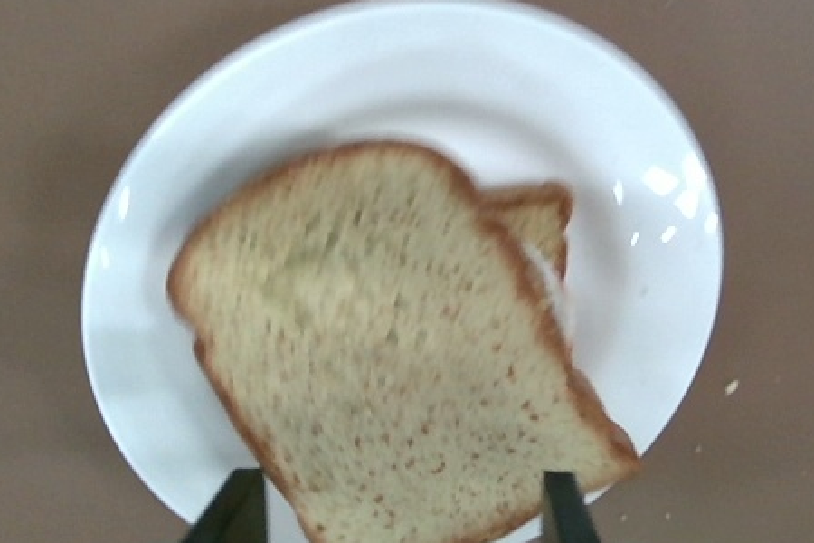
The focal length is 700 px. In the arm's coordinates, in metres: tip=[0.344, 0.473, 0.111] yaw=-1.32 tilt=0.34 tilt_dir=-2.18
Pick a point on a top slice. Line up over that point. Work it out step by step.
Top slice: pixel (398, 375)
Going straight down, the gripper lands at: (373, 372)
Offset right in the picture ~ 0.007 m
Offset up in the picture ~ -0.001 m
Picture right, in the arm's axes = (cos(yaw), sin(yaw)) = (cos(-1.32), sin(-1.32)) = (0.248, -0.969)
Picture up, in the arm's axes = (-sin(yaw), cos(yaw)) = (0.969, 0.248)
Move = offset right * picture right + offset up * picture up = 0.007 * (0.248, -0.969) + (-0.001) * (0.969, 0.248) = (0.001, -0.007) m
New position = tip + move = (0.344, 0.473) + (0.001, -0.007) = (0.345, 0.466) m
Distance to move = sqrt(0.001**2 + (-0.007)**2) = 0.007 m
Already lined up (within 0.02 m)? 0.007 < 0.02, so yes
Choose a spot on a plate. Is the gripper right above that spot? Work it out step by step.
Plate: pixel (416, 69)
Going straight down, the gripper lands at: (373, 372)
Offset right in the picture ~ 0.023 m
Offset up in the picture ~ 0.089 m
Picture right, in the arm's axes = (cos(yaw), sin(yaw)) = (cos(-1.32), sin(-1.32)) = (0.248, -0.969)
Picture up, in the arm's axes = (-sin(yaw), cos(yaw)) = (0.969, 0.248)
Move = offset right * picture right + offset up * picture up = 0.023 * (0.248, -0.969) + 0.089 * (0.969, 0.248) = (0.092, 0.000) m
New position = tip + move = (0.344, 0.473) + (0.092, 0.000) = (0.436, 0.473) m
Distance to move = sqrt(0.092**2 + 0.000**2) = 0.092 m
Lined up (within 0.02 m)? 0.092 >= 0.02, so no
